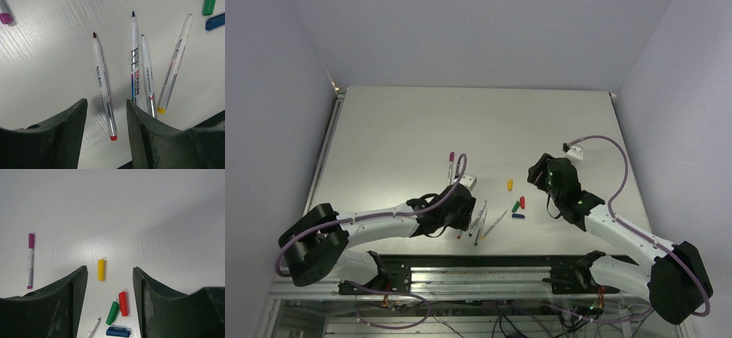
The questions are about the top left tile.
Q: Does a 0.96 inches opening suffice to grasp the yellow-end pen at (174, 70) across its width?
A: Yes.
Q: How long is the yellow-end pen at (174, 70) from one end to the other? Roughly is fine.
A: 5 inches, roughly.
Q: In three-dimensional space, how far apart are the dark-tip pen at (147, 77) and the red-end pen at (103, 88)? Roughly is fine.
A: 2 inches
